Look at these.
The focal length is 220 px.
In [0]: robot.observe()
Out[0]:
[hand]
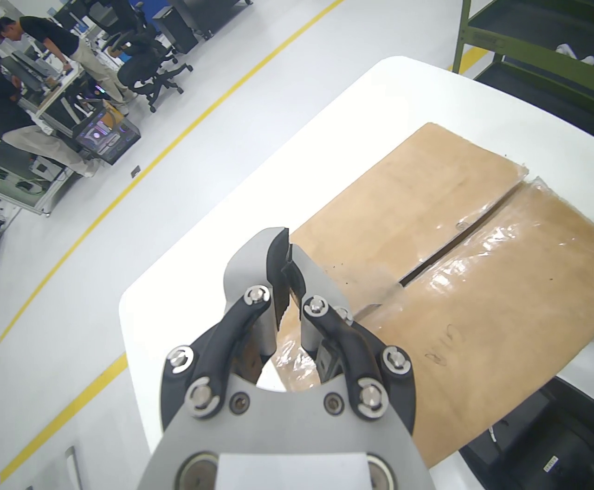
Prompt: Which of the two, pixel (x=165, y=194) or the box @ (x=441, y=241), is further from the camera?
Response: Pixel (x=165, y=194).

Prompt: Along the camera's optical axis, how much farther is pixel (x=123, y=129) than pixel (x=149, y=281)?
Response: 1.63 metres.

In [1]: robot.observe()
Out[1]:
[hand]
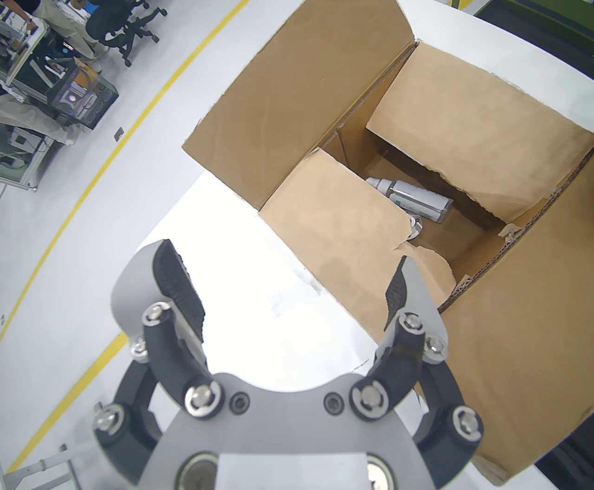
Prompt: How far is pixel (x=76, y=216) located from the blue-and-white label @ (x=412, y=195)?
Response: 2.68 metres.

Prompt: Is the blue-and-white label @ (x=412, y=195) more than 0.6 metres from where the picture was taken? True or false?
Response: False.

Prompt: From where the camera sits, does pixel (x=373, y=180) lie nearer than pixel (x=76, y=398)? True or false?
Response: True.

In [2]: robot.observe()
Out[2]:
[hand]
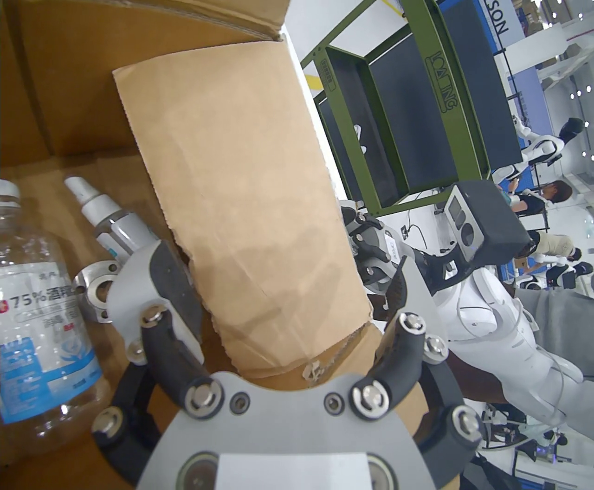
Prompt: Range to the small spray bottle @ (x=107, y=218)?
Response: 0.18 metres.

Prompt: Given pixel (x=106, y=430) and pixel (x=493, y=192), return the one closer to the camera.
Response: Pixel (x=106, y=430).

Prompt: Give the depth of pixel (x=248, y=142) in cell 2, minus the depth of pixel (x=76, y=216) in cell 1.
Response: -1.78 metres.

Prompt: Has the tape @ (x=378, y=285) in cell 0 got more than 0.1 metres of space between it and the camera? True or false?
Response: True.

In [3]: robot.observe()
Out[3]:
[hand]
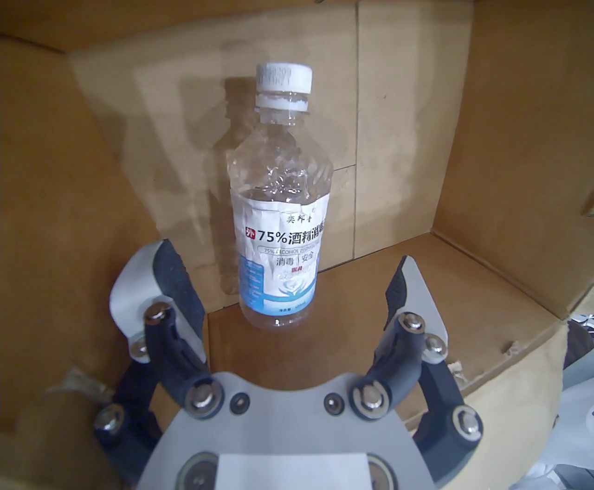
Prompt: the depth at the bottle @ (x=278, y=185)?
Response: 0.13 metres.

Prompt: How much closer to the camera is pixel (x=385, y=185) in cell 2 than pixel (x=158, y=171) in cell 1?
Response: 0.62 metres.

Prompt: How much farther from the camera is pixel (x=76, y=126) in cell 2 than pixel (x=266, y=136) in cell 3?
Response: 0.03 metres.

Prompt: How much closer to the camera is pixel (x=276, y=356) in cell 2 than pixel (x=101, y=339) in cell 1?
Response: 1.38 metres.

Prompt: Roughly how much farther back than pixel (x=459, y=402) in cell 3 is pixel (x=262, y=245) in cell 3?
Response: 0.08 metres.

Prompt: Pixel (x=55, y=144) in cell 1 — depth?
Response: 2.44 metres.

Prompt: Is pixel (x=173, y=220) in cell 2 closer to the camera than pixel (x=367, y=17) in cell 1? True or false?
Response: True.

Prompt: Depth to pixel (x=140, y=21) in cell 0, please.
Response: 2.04 metres.

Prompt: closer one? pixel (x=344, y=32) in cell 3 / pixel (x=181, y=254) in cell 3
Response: Pixel (x=344, y=32) in cell 3.

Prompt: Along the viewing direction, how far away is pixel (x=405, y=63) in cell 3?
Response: 0.17 metres.

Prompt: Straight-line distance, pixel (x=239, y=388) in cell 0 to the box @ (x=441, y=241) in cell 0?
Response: 0.21 metres.

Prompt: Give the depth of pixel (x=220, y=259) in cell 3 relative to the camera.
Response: 0.20 metres.

